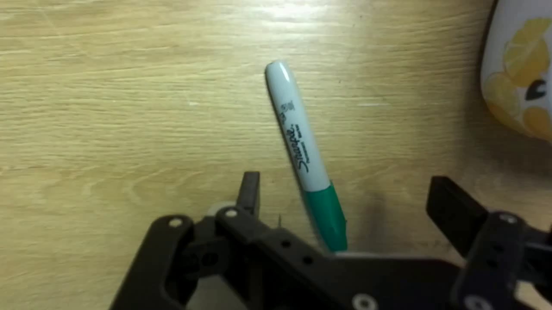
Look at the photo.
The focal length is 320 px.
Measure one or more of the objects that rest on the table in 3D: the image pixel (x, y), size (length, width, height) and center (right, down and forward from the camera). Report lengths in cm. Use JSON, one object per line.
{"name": "green sharpie marker", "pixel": [320, 196], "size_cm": [13.5, 2.1, 2.4], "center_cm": [2.2, 0.3, 21.7]}

